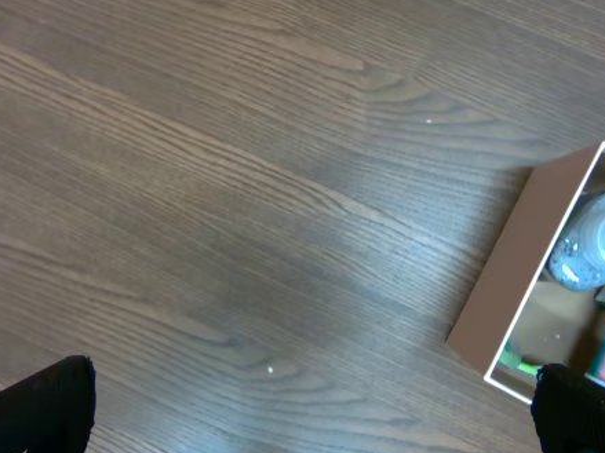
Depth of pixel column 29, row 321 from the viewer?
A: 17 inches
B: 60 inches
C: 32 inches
A
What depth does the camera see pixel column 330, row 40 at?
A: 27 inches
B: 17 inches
B
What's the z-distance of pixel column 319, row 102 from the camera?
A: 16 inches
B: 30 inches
A
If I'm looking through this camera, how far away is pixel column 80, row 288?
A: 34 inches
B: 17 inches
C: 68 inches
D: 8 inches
B
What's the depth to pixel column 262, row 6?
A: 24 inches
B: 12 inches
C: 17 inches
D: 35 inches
C
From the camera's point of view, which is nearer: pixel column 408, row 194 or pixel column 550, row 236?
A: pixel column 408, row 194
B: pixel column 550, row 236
B
